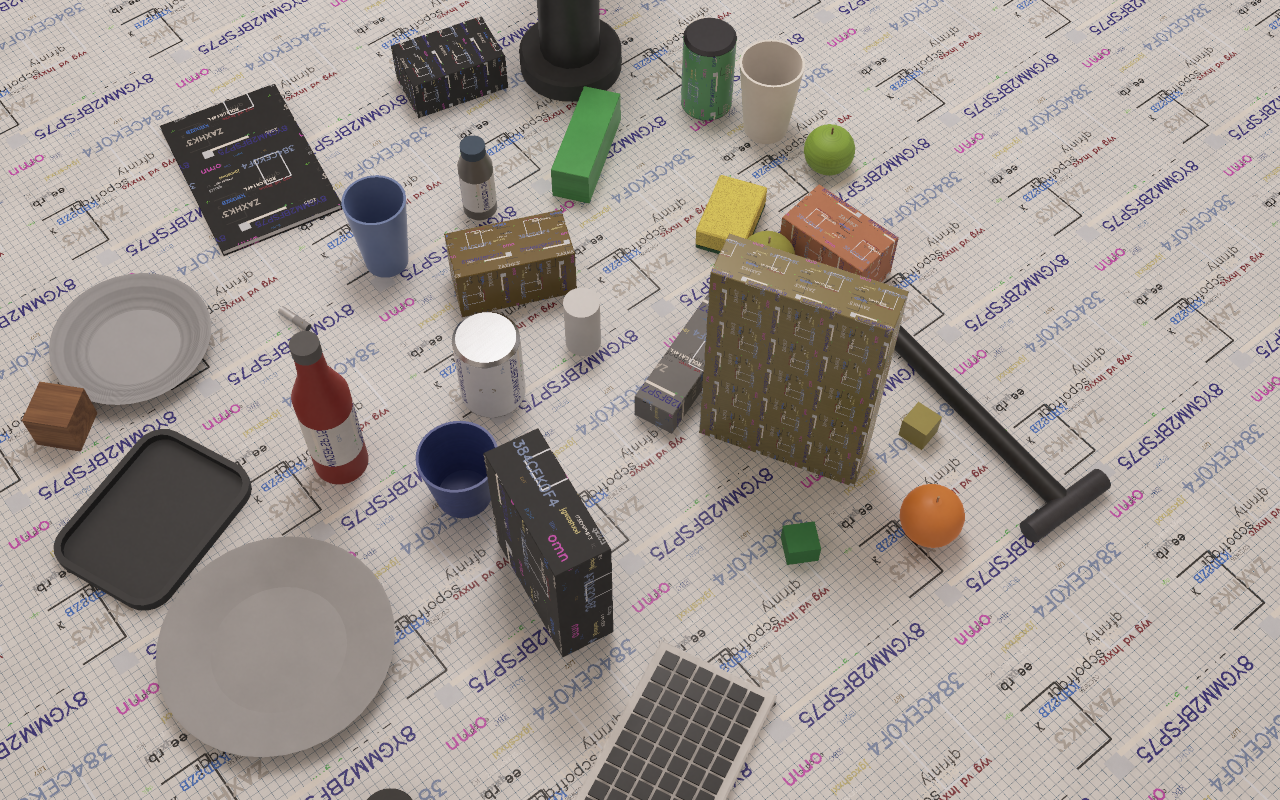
<question>The box near (839, 235) is how far from the camera in cm?</question>
<answer>180 centimeters.</answer>
<question>What distance is the block near (800, 543) from the camera at in cm?</question>
<answer>163 centimeters.</answer>
<question>Say whether the book near (250, 169) sits closer to the lens than pixel (209, 623) does.</question>
<answer>No.</answer>
<question>Pixel (1014, 686) vs pixel (763, 56): is the first one nearer the camera?</question>
<answer>Yes.</answer>
<question>How far back from the lens is the cup near (383, 237) in cm?</question>
<answer>177 centimeters.</answer>
<question>Tell me the distance from the viewpoint to pixel (1169, 440). In cm, please.</question>
<answer>173 centimeters.</answer>
